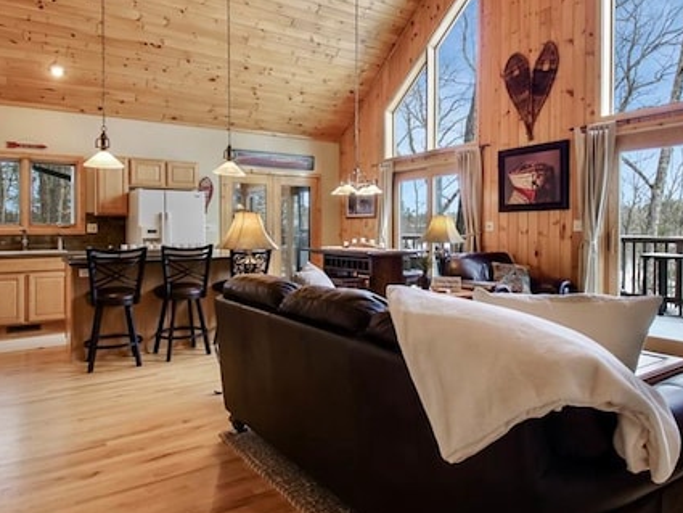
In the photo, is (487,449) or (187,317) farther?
(187,317)

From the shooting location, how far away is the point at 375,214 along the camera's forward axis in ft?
27.1

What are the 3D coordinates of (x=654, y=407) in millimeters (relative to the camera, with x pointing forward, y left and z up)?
(1245, -753, -361)

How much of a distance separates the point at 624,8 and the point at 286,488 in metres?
5.39

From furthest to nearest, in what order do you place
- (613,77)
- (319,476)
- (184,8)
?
(184,8) → (613,77) → (319,476)

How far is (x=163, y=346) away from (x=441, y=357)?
4113 mm

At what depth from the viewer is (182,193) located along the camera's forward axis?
7.03 metres

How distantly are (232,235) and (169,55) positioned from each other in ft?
13.5

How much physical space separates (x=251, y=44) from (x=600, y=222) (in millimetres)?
4770

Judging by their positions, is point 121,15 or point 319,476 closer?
point 319,476

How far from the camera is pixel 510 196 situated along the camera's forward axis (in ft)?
19.5

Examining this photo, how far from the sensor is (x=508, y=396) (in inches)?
49.4

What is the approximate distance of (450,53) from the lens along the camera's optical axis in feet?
23.0

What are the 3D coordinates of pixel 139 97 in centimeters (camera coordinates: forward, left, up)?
(697, 273, 216)

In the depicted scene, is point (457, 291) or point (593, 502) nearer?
point (593, 502)

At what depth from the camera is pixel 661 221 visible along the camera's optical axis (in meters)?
4.83

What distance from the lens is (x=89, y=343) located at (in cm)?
447

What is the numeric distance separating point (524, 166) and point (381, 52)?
10.3 feet

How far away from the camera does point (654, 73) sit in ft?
15.7

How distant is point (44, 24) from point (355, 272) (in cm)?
443

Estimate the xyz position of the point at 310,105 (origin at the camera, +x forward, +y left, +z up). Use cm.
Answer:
(810, 48, 240)

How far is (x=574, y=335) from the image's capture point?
4.46ft

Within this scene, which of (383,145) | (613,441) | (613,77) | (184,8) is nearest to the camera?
(613,441)
